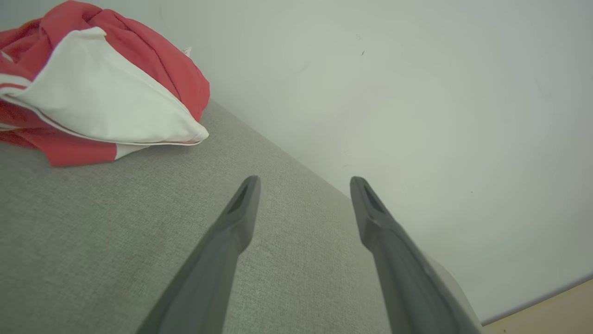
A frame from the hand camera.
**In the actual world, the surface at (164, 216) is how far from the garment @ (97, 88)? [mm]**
117 millimeters.

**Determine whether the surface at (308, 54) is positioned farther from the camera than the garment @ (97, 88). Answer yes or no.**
Yes.

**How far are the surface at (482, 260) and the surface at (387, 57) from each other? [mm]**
890 millimeters.

